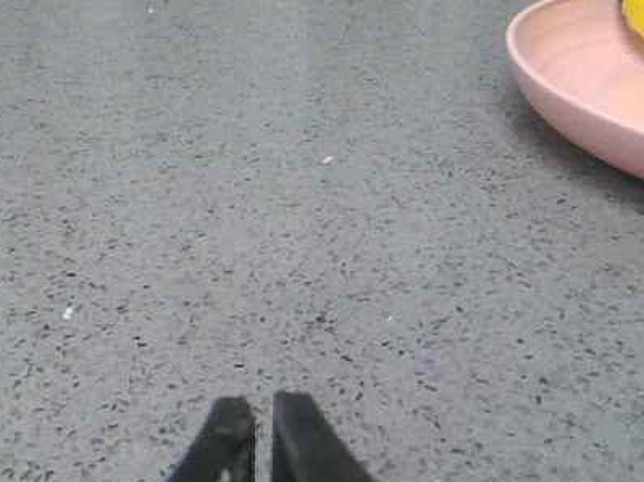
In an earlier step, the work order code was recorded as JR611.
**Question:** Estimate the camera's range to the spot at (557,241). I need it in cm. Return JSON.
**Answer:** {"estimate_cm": 25.1}

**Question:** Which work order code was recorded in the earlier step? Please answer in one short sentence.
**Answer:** The recorded work order code was JR611.

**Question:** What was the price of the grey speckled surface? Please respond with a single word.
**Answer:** Unknown

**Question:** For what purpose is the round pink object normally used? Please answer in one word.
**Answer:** Serving

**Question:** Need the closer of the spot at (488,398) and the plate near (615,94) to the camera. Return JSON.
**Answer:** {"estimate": "spot at (488,398)"}

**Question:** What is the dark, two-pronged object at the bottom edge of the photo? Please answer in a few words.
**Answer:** The fingers of a gripper

